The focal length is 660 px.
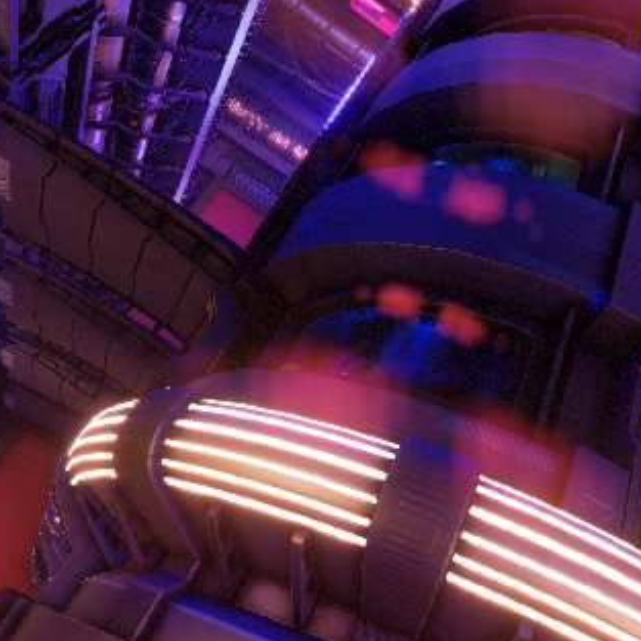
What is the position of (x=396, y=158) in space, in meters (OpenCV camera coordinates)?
(1.18, -2.45, 9.60)

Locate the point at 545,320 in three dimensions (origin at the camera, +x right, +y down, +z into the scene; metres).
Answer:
(2.34, 0.00, 6.48)

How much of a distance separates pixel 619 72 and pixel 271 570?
715cm

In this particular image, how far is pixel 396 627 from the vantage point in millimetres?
4809

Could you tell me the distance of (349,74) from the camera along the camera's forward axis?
4575 centimetres

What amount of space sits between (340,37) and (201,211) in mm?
19885

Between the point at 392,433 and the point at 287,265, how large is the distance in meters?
3.19

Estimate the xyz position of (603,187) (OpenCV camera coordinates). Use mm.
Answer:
(3285, -1541, 7044)

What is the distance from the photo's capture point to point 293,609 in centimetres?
499

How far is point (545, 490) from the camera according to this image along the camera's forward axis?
515cm

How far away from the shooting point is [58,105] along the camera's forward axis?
15.4 m

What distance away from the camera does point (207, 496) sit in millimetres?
5266

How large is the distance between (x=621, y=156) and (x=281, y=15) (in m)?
41.8

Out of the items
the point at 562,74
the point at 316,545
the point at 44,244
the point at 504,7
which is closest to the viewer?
the point at 316,545

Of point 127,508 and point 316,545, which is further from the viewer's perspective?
point 127,508

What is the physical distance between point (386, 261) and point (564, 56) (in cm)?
400

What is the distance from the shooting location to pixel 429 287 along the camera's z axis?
6.94 metres

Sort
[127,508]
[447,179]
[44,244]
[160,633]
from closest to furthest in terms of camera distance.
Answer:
[160,633]
[127,508]
[447,179]
[44,244]

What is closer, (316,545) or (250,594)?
(316,545)

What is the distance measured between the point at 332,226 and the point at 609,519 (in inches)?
169

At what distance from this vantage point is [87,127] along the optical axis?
1678 cm

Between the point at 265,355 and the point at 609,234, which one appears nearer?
the point at 609,234

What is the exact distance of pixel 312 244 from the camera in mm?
7672
